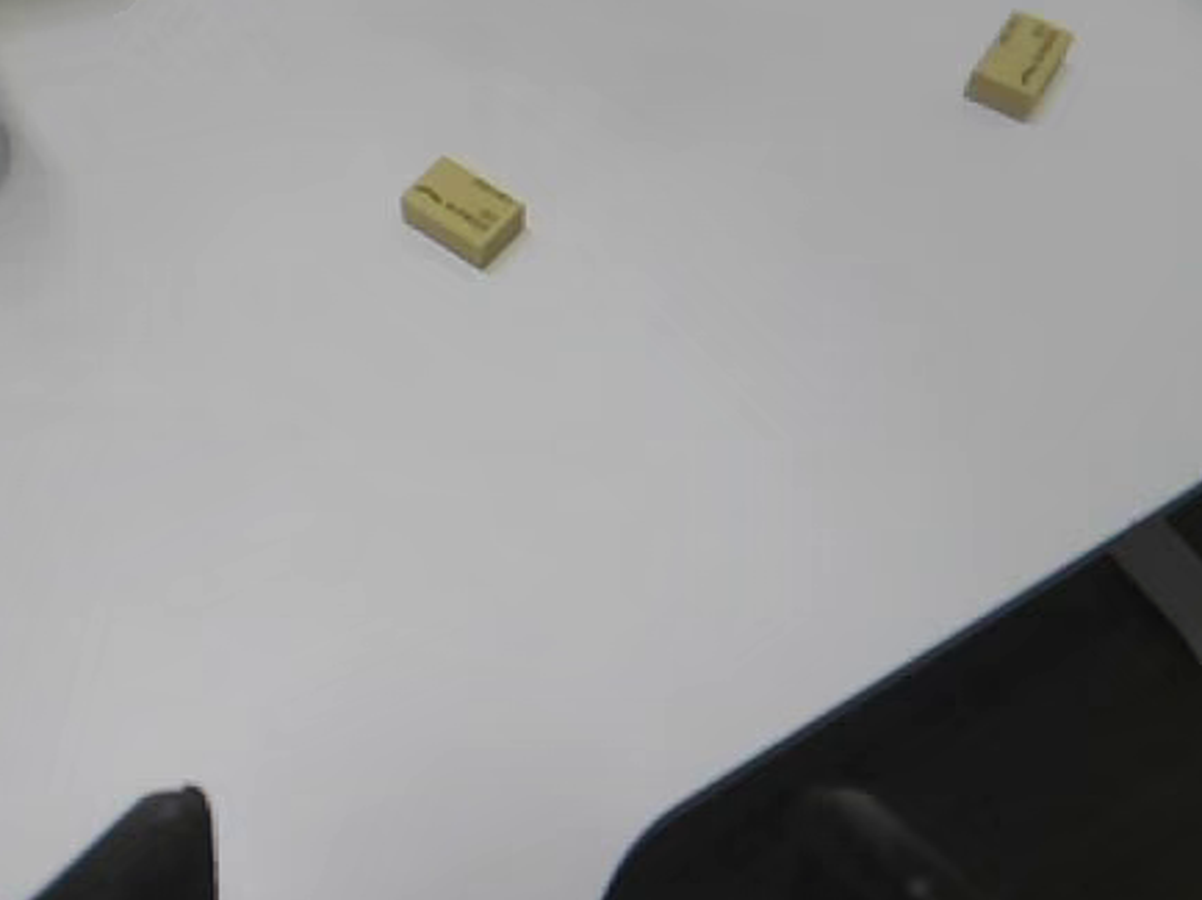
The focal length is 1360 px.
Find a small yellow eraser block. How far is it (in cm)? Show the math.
Pixel: (452, 206)
Endpoints: (417, 183), (511, 242)
Span in the image = √((511 - 417)² + (242 - 183)²) = 111 px
Real span ≈ 3.4 cm
Distance = focal length × real span / span in the image = 1360 × 3.4 / 111 = 41.7 cm
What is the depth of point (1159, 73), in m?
0.436
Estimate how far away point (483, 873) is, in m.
0.322
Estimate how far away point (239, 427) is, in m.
0.380
